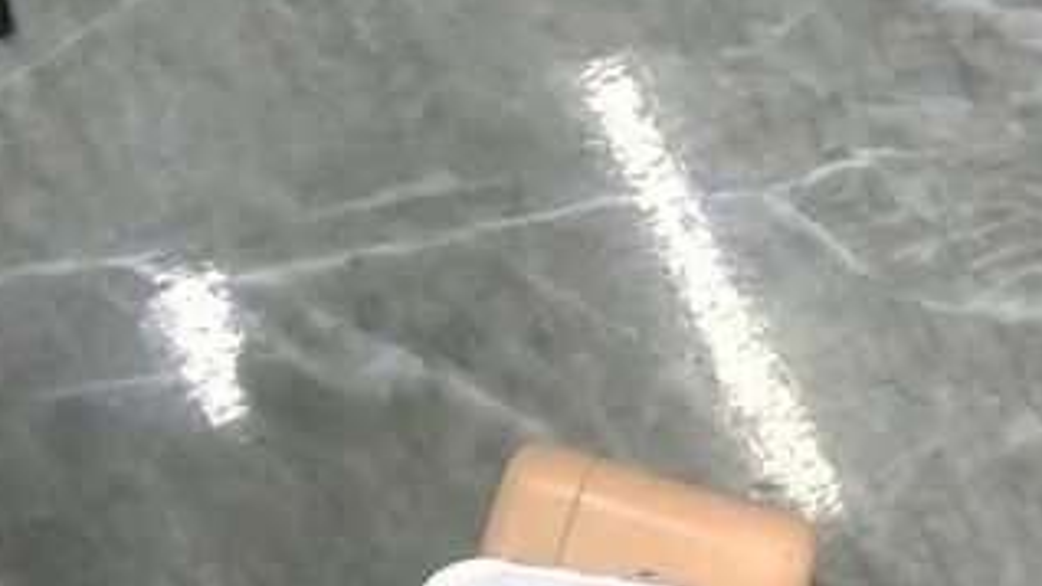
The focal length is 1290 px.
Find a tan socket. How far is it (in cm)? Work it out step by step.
Location: (575, 509)
Endpoints: (500, 497), (814, 549)
Apparent size = √((814 − 500)² + (549 − 497)²) = 318 px
True size ≈ 5.5 cm
Depth = focal length × true size / apparent size = 1290 × 5.5 / 318 = 22.3 cm
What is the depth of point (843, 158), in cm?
28.9
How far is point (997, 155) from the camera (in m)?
0.286
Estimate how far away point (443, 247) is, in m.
0.292
